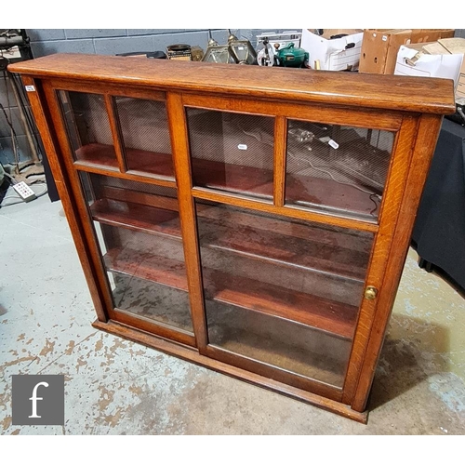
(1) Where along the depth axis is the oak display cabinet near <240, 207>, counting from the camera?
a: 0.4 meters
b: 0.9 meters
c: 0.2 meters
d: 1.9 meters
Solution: d
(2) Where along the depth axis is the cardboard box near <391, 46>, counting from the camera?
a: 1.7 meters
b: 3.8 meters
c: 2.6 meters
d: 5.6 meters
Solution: c
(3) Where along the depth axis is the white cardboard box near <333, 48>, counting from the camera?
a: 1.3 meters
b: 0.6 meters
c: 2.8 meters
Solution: c
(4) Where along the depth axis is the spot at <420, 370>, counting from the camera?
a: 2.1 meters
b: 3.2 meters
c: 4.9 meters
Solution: a
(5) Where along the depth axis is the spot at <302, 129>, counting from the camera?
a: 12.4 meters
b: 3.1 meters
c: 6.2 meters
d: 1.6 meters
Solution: d
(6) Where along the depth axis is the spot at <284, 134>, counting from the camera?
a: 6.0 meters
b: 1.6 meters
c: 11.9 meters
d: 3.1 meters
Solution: b
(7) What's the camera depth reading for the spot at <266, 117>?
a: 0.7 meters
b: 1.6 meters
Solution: b
